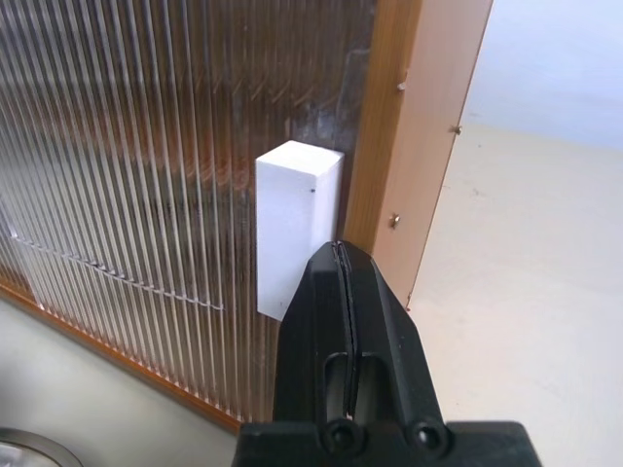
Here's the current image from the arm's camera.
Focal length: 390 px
Let me know the depth of the spot at (274,272). (Unit: inches)
4.2 inches

Let me know the depth of the spot at (66,317). (Unit: inches)
8.2 inches

Let me know the depth of the spot at (46,287). (Unit: inches)
8.1 inches

Let me know the depth of the spot at (215,406). (Unit: inches)
7.0 inches

Let me know the depth of the spot at (91,203). (Unit: inches)
6.0 inches

Let me know the depth of the spot at (135,205). (Unit: inches)
5.5 inches

